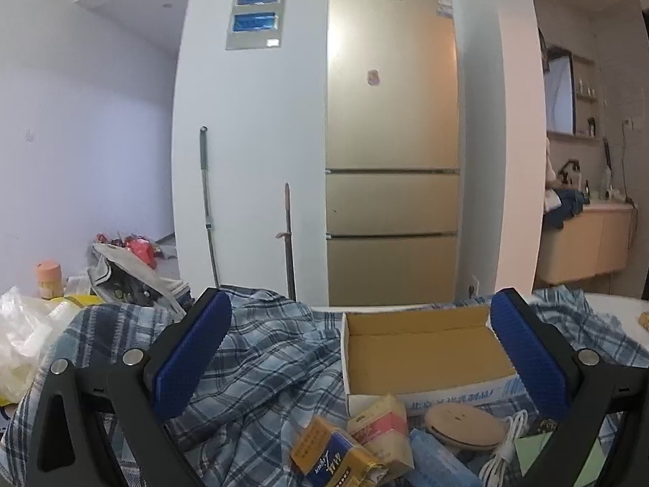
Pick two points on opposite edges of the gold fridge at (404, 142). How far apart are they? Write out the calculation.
Actual size ≈ 51.0 cm
Edges: (326, 142), (458, 142)
Size in the image = 458 - 326 = 132 px
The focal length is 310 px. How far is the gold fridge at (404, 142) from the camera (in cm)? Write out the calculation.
Depth = focal length * actual size / size in the image = 310 * 51.0 / 132 = 119.8 cm
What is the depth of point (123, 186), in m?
2.464
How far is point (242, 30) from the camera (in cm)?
151.0
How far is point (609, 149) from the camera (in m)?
1.715
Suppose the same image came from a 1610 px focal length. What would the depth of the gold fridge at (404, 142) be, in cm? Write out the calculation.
Depth = focal length * actual size / size in the image = 1610 * 51.0 / 132 = 622.0 cm
